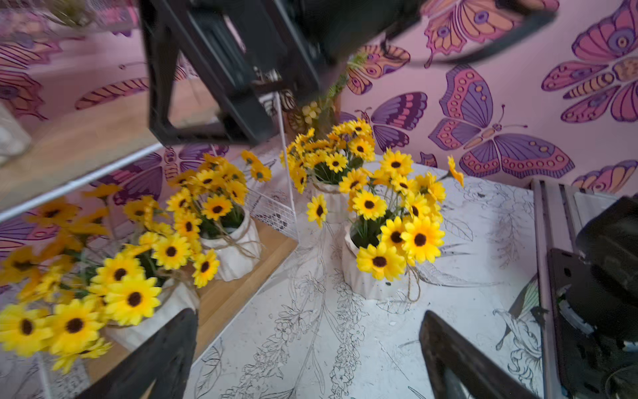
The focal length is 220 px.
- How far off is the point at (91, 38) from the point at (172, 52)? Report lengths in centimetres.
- 51.3 cm or so.
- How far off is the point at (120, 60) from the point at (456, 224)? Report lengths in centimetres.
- 72.2 cm or so.
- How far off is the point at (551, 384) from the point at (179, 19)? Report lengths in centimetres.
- 41.1 cm or so.
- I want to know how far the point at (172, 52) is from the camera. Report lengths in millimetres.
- 95 mm or so.
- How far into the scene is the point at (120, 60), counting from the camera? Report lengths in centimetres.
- About 45.3 cm from the camera.
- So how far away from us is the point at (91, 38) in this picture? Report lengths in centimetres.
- Looks like 41.1 cm.
